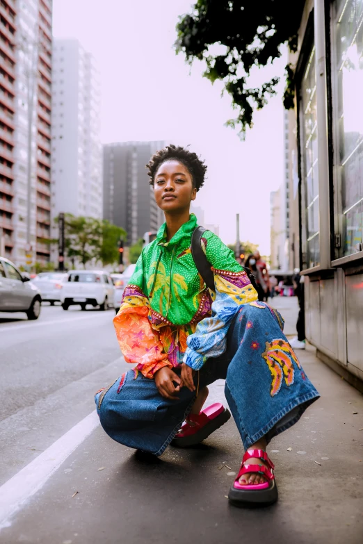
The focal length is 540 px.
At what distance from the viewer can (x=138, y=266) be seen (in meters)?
2.91

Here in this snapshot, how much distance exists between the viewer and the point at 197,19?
6.93m

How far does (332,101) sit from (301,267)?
3213 mm

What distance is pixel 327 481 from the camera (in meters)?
2.44

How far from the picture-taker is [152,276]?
108 inches

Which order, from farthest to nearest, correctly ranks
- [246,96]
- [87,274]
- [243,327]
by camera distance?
1. [87,274]
2. [246,96]
3. [243,327]

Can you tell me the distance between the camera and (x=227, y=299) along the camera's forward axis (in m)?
2.48

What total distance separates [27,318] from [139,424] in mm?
12832

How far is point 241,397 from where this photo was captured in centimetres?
231

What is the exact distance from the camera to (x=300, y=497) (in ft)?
7.37

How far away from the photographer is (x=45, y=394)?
492 centimetres

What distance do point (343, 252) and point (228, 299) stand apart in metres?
2.80

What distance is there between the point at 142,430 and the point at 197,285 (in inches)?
30.2

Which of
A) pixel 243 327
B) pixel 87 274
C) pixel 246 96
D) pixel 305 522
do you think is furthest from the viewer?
pixel 87 274

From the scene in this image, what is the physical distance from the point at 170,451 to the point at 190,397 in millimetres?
514

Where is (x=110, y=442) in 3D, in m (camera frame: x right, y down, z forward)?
(-0.41, 1.00, 3.15)

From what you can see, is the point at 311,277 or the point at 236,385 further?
the point at 311,277

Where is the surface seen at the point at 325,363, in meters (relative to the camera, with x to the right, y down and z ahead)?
(1.63, 1.03, 6.06)

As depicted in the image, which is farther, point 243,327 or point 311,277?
point 311,277

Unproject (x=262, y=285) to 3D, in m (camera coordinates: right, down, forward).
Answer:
(1.83, 0.31, 12.12)

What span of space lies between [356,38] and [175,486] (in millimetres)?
3809

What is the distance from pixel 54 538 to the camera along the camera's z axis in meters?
1.92

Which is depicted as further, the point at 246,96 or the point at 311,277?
the point at 246,96
